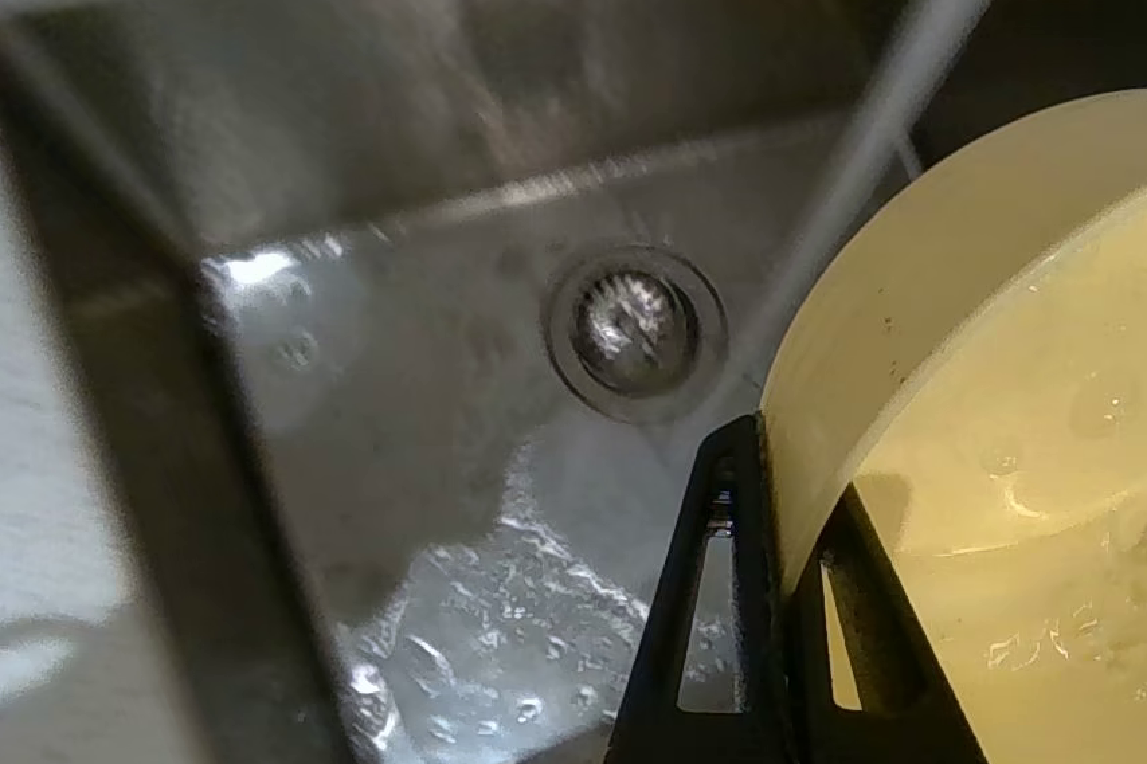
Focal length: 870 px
is the drain at (635, 332) thinner than 0.06 m across
True or false? -> False.
